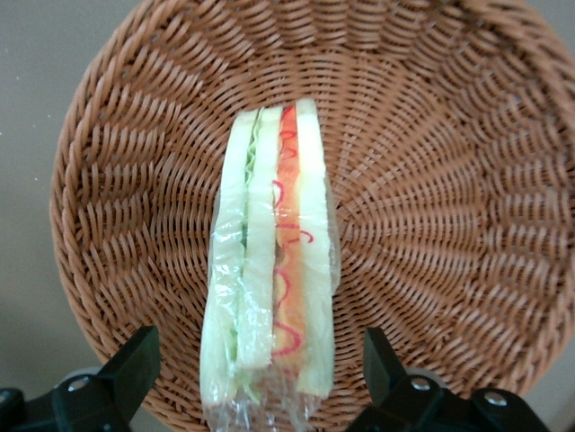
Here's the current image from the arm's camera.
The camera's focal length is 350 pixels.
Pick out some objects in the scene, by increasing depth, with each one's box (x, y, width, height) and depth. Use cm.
1. wrapped sandwich: [200, 99, 140, 332], 12.4 cm
2. brown wicker basket: [51, 0, 524, 430], 21.2 cm

